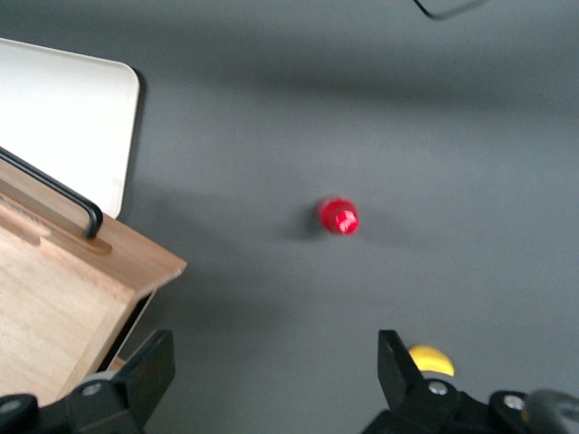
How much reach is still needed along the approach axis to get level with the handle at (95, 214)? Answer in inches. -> 7.1
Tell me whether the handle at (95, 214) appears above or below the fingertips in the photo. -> above
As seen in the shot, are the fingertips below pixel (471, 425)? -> no
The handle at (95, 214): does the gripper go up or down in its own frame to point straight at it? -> up
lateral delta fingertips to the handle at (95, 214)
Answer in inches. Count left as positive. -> +7.1
